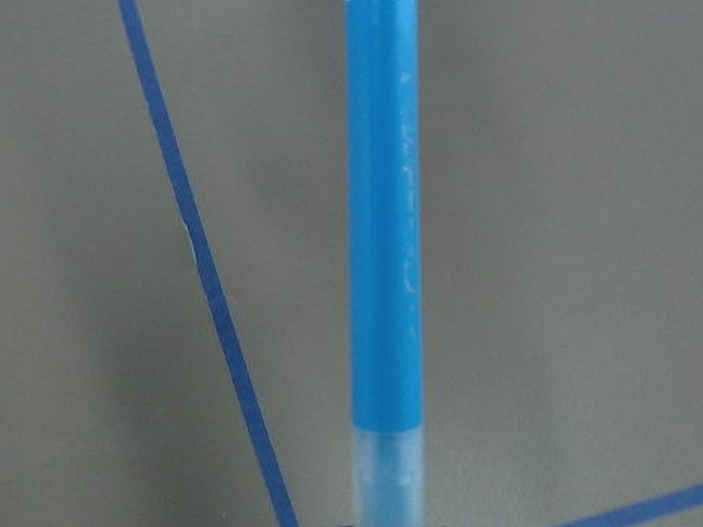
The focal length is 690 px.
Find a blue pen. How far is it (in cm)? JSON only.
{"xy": [382, 8], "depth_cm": 14.5}
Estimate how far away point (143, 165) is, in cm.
40.0
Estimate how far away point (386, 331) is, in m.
0.145
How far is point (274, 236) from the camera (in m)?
0.382
